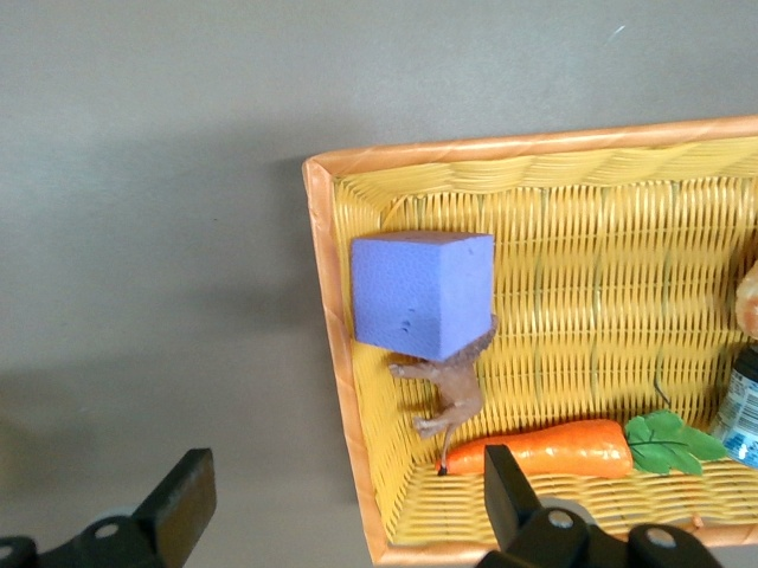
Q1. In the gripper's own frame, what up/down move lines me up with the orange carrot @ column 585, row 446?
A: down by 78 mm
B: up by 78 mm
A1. A: down by 78 mm

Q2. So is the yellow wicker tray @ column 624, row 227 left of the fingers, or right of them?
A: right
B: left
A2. A: right

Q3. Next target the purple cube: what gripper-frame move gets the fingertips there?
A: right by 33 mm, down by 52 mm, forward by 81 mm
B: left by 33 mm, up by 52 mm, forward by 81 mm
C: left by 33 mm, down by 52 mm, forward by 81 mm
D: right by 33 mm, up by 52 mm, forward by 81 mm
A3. D: right by 33 mm, up by 52 mm, forward by 81 mm

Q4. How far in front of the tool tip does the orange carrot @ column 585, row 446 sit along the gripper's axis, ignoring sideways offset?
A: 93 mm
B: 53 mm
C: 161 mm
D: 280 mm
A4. C: 161 mm

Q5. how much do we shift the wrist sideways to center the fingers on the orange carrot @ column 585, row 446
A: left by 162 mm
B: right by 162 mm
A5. B: right by 162 mm

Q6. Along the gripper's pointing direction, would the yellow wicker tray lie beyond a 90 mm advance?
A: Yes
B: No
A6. A: Yes

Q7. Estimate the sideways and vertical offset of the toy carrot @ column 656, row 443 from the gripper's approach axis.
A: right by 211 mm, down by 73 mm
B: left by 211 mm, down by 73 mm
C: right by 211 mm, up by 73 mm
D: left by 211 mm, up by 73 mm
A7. A: right by 211 mm, down by 73 mm

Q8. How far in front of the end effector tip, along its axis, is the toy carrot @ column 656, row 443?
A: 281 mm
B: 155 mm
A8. B: 155 mm

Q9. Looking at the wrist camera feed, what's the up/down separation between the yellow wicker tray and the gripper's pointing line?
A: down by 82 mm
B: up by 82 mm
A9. B: up by 82 mm

